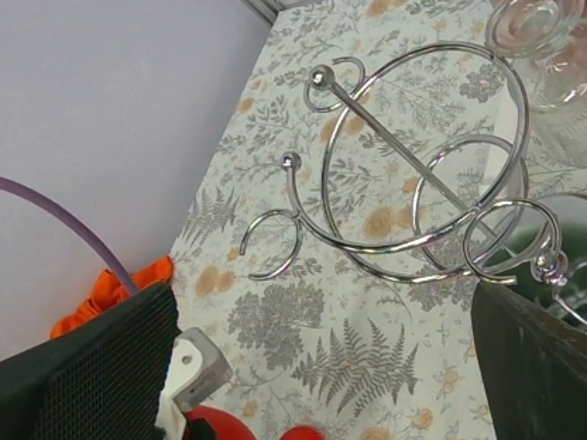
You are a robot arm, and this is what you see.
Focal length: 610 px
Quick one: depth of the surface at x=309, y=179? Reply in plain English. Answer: Estimated at 786 mm.
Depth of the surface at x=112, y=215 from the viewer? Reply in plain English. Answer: Estimated at 913 mm.
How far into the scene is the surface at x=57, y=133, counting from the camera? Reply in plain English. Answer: Its depth is about 855 mm.
